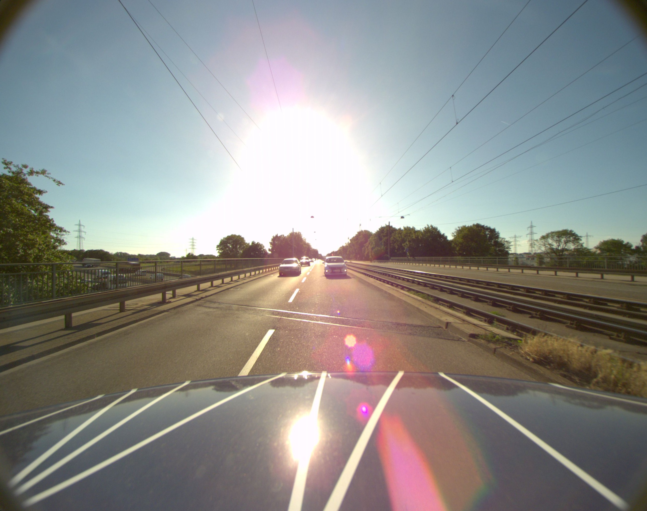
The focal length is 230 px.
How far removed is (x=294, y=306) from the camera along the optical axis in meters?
7.68

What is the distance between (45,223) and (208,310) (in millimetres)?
7876

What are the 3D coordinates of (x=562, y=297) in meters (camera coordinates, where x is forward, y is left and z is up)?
(7.55, -7.89, -1.30)

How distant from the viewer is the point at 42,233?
904 cm

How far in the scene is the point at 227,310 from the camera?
739 cm

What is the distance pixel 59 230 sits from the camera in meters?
9.27

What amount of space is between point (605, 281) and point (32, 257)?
91.5 feet

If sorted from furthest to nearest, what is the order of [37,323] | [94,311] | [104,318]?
[104,318] → [94,311] → [37,323]

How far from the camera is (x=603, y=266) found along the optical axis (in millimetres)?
16307

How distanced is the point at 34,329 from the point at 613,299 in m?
15.6

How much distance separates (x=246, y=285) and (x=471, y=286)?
466 inches

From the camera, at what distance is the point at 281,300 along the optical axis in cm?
873

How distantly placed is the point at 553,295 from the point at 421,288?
4416 millimetres

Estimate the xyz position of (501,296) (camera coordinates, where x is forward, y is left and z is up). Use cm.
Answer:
(818, -636, -137)

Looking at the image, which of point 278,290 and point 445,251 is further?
point 445,251

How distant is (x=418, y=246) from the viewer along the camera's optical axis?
53.0 meters

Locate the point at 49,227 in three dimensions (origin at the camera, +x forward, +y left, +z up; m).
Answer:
(9.18, 11.11, 1.23)

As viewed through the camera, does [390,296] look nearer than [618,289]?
Yes

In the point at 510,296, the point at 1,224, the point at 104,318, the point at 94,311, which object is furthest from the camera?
the point at 1,224

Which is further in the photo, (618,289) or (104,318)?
(618,289)

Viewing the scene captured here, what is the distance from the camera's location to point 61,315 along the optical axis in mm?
4599

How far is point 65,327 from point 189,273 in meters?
11.1

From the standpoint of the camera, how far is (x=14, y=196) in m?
8.19
